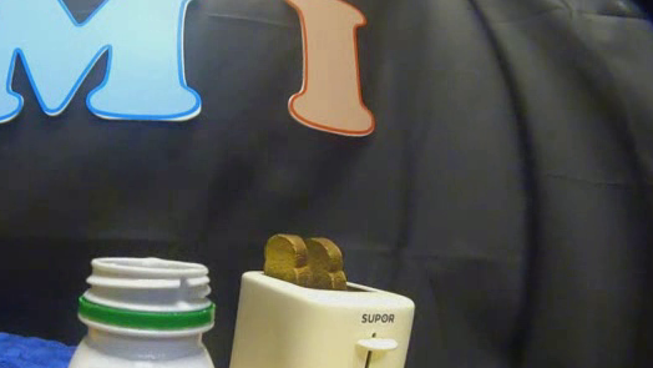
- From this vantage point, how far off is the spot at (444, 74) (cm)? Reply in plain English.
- I'd estimate 71 cm.
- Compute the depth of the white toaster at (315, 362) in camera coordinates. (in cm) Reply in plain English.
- Roughly 29 cm.
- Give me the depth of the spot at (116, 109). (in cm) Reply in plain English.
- That's 46 cm.
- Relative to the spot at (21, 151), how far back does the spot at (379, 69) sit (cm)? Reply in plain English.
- Estimated 27 cm.
